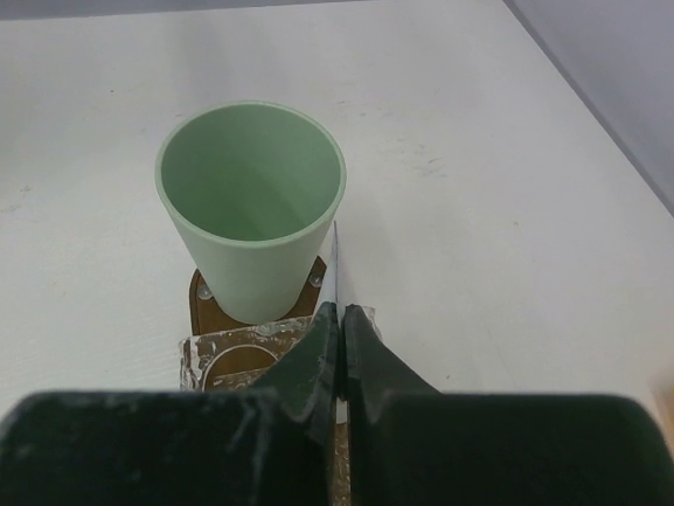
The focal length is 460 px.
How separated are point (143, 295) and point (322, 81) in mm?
287

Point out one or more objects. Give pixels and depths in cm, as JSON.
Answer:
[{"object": "mint-green cup", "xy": [252, 210], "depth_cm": 29.9}, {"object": "tray", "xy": [207, 311], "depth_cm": 31.2}]

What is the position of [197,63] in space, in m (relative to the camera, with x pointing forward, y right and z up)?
(0.469, -0.142, 0.193)

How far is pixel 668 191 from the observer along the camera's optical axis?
48.7 centimetres

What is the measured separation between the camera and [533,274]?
0.39 meters

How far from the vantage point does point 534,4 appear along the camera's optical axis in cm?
60.9

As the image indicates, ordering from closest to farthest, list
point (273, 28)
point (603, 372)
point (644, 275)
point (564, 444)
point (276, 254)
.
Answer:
point (564, 444)
point (276, 254)
point (603, 372)
point (644, 275)
point (273, 28)

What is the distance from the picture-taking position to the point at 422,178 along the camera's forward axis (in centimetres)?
43.2

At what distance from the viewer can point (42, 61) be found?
44.3cm

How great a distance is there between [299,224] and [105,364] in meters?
0.16

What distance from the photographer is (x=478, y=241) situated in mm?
403

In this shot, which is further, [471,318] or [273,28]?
[273,28]

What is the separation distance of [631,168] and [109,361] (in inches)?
20.80

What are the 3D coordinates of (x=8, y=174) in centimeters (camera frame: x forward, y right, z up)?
(37.3, -26.7, 6.4)

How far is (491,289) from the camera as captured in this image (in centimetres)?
37.9

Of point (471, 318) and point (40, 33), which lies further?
point (40, 33)

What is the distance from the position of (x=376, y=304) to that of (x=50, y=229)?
0.26 meters

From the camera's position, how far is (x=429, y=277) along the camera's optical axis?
1.237 feet
